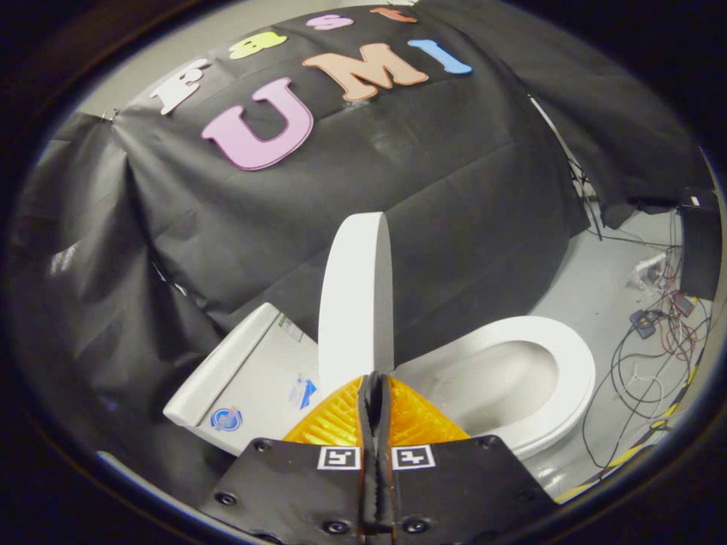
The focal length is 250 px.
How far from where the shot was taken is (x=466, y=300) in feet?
2.421

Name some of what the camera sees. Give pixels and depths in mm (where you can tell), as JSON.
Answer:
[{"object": "white tank", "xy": [252, 371], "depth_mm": 319}, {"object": "yellow-and-black strip", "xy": [642, 442]}, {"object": "white seat ring", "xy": [574, 371]}, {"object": "uncovered bowl", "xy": [494, 386]}, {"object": "white toilet lid", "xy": [356, 303]}]

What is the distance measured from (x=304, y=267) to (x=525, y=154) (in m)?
0.859

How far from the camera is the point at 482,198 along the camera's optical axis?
2.170ft

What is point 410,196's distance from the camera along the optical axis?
0.642 m

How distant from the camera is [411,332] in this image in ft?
2.443

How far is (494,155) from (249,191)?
74.4cm

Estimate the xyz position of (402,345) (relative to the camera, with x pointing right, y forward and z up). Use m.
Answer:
(0.123, 0.754, -0.268)

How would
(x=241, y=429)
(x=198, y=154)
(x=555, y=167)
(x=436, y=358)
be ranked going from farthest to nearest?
(x=555, y=167), (x=198, y=154), (x=436, y=358), (x=241, y=429)

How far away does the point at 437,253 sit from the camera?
0.689 meters

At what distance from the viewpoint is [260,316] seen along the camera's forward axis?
1.390 ft

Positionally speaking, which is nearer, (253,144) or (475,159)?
(253,144)

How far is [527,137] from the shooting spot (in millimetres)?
625

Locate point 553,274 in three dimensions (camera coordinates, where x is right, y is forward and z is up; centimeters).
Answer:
(75.4, 78.3, 0.0)

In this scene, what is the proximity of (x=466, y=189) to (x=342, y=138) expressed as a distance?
1.284 ft

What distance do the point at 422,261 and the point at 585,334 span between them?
611mm

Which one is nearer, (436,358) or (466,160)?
(436,358)

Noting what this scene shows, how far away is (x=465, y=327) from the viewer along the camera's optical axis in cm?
76.2
